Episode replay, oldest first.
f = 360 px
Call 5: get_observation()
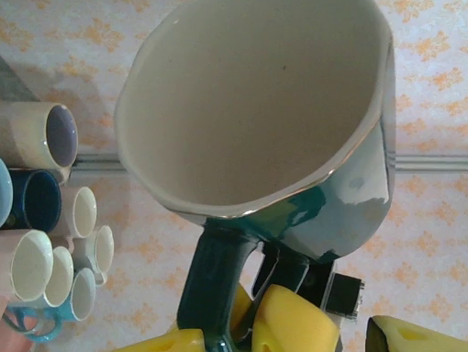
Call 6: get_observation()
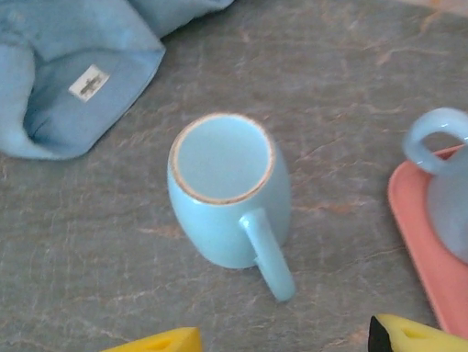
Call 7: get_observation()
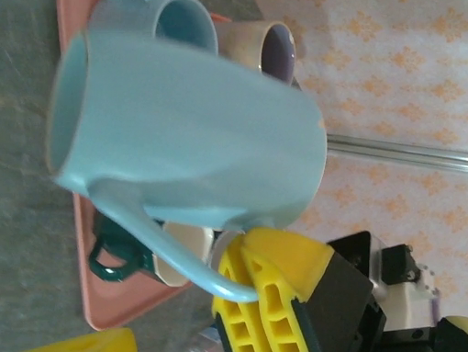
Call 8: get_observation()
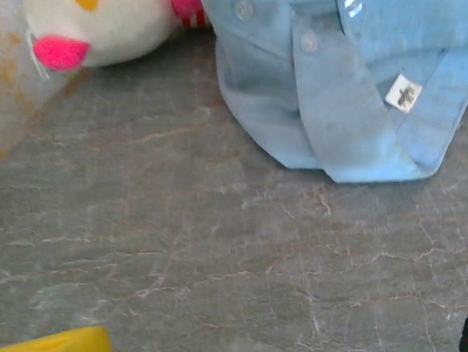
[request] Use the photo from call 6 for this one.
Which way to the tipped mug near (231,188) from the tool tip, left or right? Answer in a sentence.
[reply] For alignment with the tipped mug near (231,188), the direction of travel is left.
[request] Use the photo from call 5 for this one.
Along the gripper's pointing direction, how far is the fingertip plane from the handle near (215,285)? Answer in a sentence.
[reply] Looking down the gripper's axis, the fingertips are behind the handle near (215,285) by 0.9 cm.
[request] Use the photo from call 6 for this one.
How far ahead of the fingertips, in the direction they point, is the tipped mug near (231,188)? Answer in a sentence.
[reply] Looking down the gripper's axis, the fingertips are behind the tipped mug near (231,188) by 10.4 cm.
